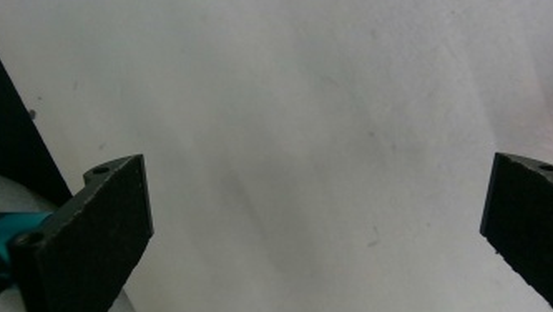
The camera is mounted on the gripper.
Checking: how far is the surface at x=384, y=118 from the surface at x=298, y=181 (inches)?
1.6 inches
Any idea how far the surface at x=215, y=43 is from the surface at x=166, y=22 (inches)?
0.7 inches
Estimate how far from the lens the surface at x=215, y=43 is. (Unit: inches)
5.0 inches
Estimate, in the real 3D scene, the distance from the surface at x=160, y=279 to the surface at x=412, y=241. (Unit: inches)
3.9 inches
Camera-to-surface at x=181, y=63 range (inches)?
5.0 inches
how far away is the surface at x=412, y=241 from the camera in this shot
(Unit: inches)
5.5 inches
